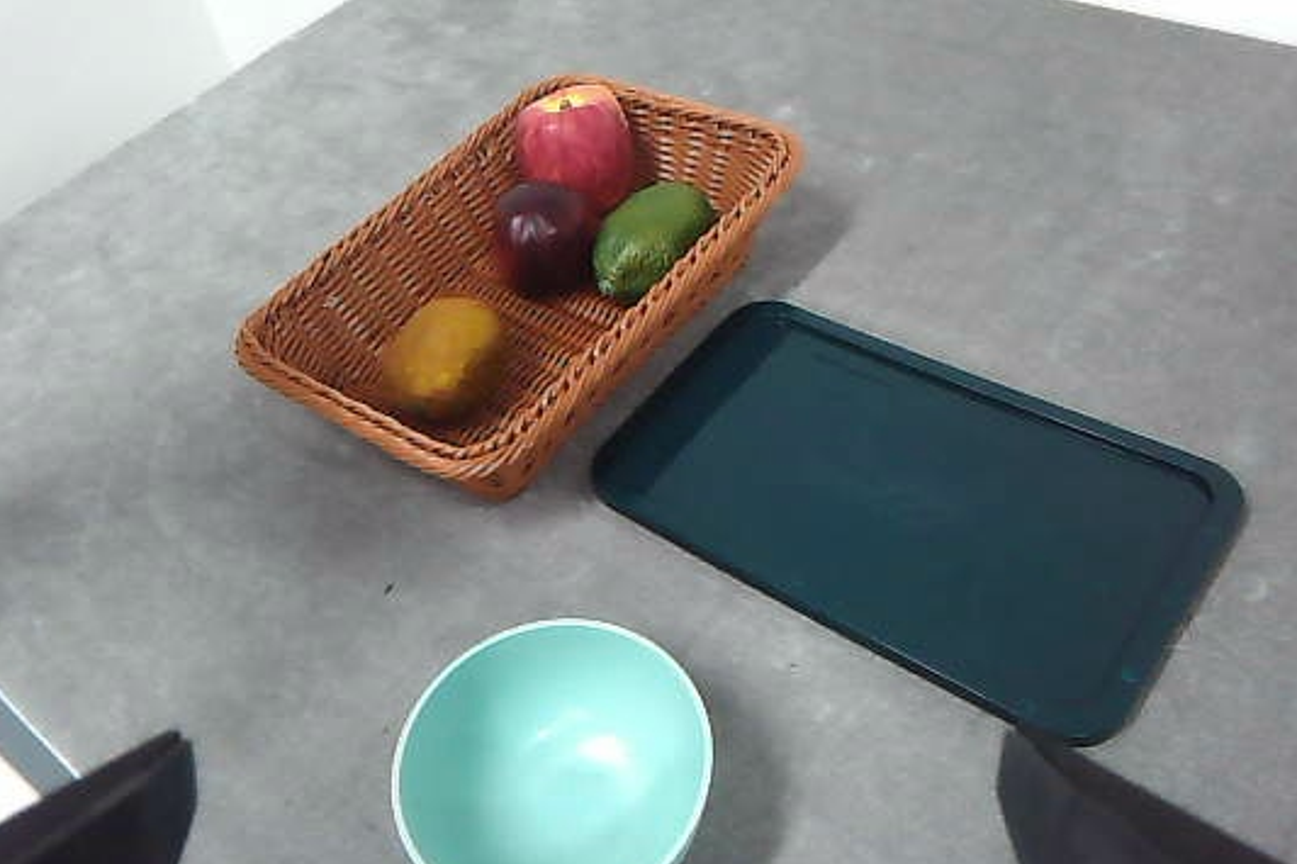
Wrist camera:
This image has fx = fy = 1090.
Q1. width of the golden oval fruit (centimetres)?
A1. 6.4

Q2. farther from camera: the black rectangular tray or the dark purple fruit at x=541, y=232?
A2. dark purple fruit

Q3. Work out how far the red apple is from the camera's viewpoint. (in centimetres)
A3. 61.8

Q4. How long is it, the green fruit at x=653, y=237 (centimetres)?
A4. 7.5

